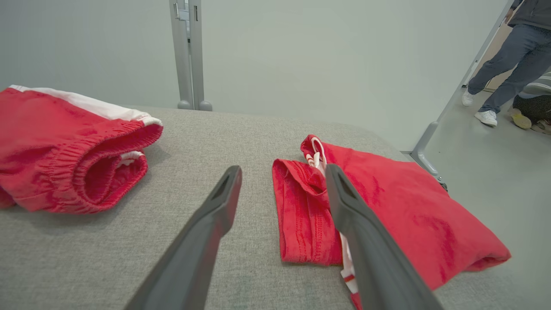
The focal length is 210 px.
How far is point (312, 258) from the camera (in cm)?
16.6
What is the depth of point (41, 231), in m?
0.151
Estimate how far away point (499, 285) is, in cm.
19.1
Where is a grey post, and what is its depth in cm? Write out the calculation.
Position in the image: (190, 56)
Edge pixels: (174, 56), (202, 54)
Apparent size = √((202 - 174)² + (56 - 54)²) = 28 px
Real size ≈ 6.6 cm
Depth = focal length × real size / apparent size = 210 × 6.6 / 28 = 49.5 cm
